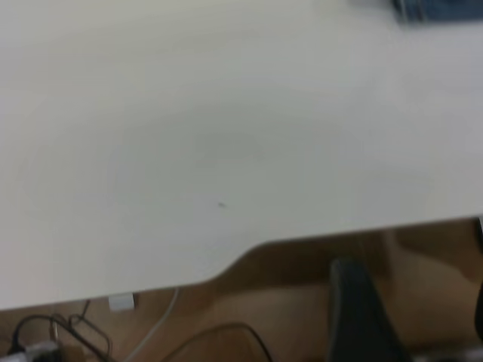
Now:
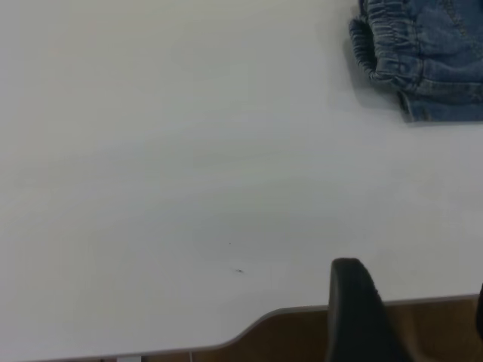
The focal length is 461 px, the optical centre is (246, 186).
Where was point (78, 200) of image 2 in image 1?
[37, 131]
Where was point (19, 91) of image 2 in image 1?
out of view
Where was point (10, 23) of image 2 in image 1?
out of view
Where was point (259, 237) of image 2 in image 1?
[240, 164]
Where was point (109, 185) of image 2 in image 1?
[71, 113]
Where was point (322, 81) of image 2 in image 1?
out of view
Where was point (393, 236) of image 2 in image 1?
[380, 155]
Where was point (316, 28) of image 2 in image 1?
out of view
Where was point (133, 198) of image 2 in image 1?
[98, 127]
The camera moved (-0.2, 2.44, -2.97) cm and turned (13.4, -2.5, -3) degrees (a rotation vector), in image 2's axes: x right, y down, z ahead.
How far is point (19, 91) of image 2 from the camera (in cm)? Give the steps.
Match in image 1: out of view, so can't triangulate
Depth by eye ~ 49.1 cm
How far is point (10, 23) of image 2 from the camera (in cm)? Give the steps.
Match in image 1: out of view, so can't triangulate
Depth by eye ~ 55.5 cm
